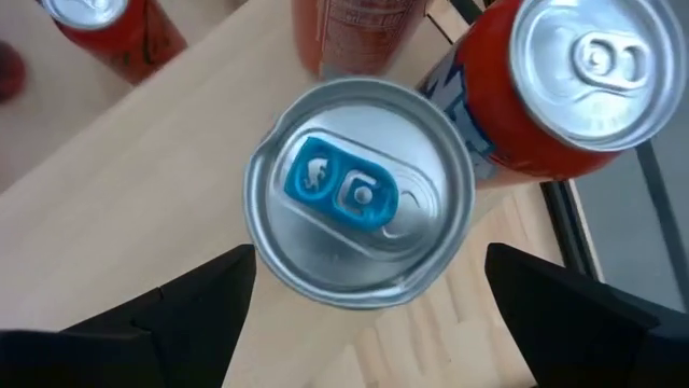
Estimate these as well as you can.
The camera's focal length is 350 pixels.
Is the red can at [125, 31] to the left or right of the silver can at [360, 177] in the image?
Answer: left
If the gripper picked up the silver can at [360, 177], would it bring it closer to the camera or farther from the camera to place it at the red can at [125, 31]?
Answer: farther
To get to the red can at [125, 31], what vertical direction in the photo does the silver can at [360, 177] need to move in?
Answer: up
